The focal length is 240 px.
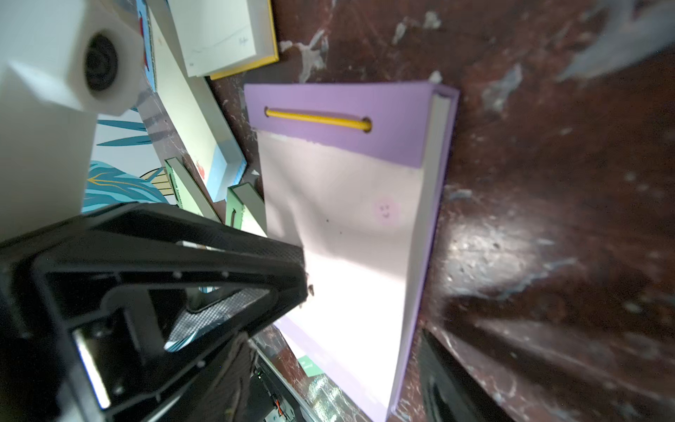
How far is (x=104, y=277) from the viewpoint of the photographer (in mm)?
73

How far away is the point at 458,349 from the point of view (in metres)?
0.098

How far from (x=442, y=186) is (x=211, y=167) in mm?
189

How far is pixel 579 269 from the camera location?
60mm

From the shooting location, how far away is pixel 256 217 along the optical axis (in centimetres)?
17.0

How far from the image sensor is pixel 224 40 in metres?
0.118

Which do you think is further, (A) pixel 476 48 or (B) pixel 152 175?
(B) pixel 152 175

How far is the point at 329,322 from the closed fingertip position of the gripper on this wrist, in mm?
33

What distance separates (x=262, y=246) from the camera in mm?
119

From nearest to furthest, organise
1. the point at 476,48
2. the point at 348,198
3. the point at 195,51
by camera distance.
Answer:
the point at 476,48
the point at 348,198
the point at 195,51

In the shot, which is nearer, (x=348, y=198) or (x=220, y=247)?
(x=348, y=198)

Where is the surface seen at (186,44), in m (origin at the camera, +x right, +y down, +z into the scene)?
(-0.091, -0.095, 0.148)

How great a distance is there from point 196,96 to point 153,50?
75mm

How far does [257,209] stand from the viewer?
0.566 ft

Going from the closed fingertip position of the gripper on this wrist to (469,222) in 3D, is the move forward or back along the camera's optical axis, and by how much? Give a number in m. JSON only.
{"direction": "back", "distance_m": 0.019}

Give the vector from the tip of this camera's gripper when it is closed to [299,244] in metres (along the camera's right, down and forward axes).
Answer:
(-0.017, -0.032, 0.029)

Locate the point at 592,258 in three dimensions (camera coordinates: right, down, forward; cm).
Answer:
(6.3, 1.2, 5.8)

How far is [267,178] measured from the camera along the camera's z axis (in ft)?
0.411

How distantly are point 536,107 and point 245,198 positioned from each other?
164 millimetres

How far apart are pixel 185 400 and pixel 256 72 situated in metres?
0.137

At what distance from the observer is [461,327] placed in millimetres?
93

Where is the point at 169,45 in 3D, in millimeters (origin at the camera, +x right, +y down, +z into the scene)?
(-119, -110, 173)

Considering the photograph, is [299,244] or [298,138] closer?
[298,138]

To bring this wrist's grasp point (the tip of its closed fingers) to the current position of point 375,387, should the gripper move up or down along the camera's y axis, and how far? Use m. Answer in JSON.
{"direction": "down", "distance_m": 0.034}

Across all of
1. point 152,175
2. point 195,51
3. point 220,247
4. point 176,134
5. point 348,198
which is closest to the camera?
point 348,198

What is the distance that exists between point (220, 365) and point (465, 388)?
73 mm

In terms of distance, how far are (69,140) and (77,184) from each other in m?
0.020
